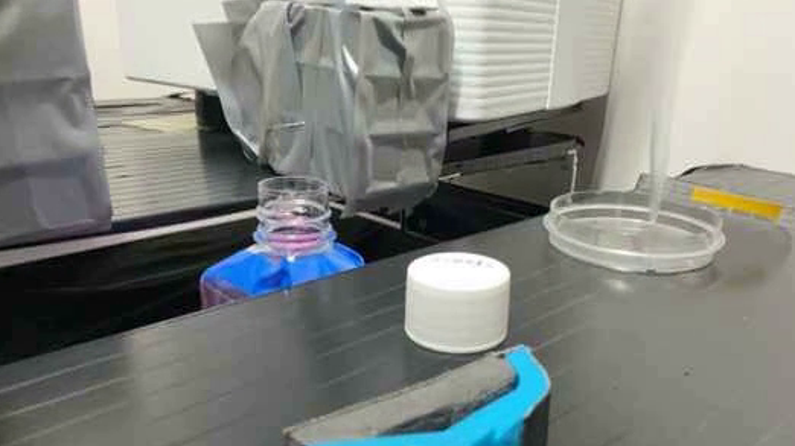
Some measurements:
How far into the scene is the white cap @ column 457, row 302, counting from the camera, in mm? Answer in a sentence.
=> The range from the camera to the white cap @ column 457, row 302 is 234 millimetres.
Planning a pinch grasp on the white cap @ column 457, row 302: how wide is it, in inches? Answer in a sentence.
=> A gripper closing on the white cap @ column 457, row 302 needs an opening of about 1.5 inches.
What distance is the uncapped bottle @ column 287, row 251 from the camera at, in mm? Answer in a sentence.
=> The estimated depth of the uncapped bottle @ column 287, row 251 from the camera is 315 millimetres.
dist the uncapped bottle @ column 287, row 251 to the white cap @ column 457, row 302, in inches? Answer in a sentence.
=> A straight line from the uncapped bottle @ column 287, row 251 to the white cap @ column 457, row 302 would be 4.6 inches long.
